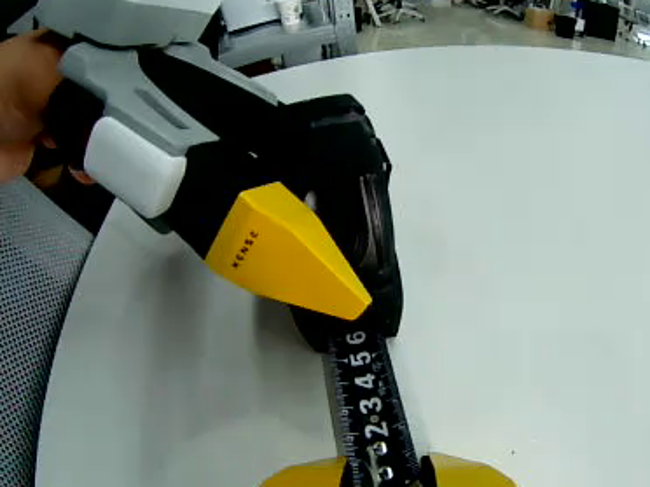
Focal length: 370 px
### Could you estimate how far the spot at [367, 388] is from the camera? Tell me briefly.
About 12 centimeters.

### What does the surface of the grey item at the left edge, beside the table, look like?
It has a mesh texture with many small dots or holes.

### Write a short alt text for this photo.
Grippers with yellow tips work with a black tape measure on a white table.

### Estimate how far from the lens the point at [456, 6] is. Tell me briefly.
It's roughly 407 centimeters from the lens.

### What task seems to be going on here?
Pulling out a tape measure

